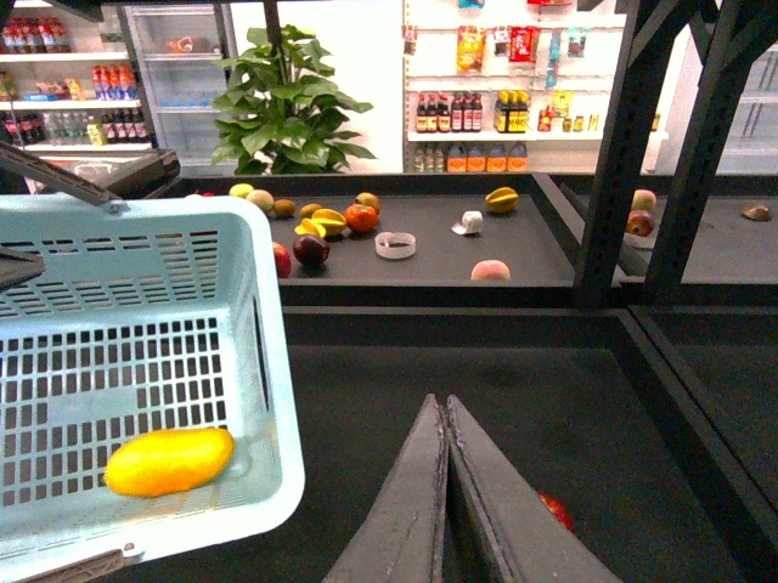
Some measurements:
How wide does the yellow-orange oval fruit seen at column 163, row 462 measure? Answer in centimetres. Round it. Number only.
6

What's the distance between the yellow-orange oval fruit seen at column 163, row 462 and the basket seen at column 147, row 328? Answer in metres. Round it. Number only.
0.16

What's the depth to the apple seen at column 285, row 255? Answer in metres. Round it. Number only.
1.05

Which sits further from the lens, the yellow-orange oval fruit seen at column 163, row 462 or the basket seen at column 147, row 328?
basket

